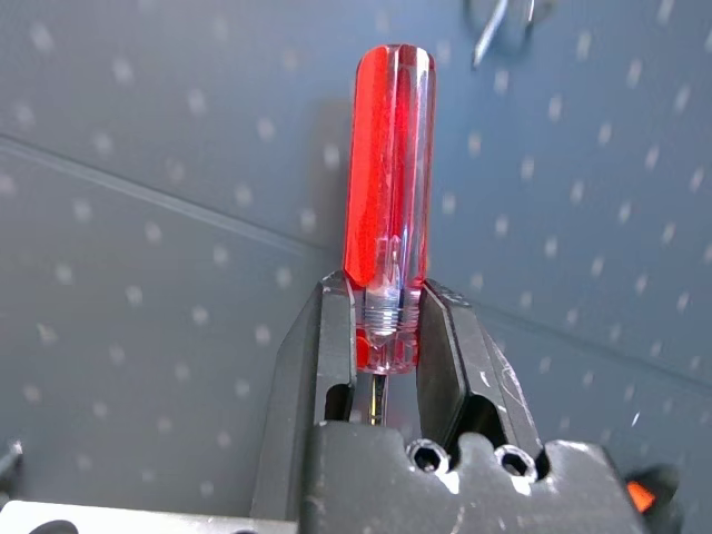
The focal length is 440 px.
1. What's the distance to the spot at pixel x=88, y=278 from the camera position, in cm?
15.2 centimetres.
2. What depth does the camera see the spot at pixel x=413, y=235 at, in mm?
112 millimetres.
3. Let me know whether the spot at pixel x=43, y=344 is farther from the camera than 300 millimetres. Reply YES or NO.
NO.
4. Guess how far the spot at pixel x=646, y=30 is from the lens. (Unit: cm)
15.4 centimetres.
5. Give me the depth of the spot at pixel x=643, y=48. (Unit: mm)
155 millimetres.
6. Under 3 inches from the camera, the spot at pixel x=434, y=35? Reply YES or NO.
NO.
